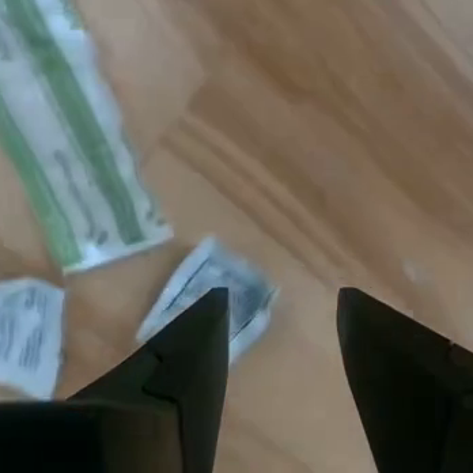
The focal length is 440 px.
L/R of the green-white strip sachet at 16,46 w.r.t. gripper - Left.
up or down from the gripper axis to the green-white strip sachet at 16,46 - Up.
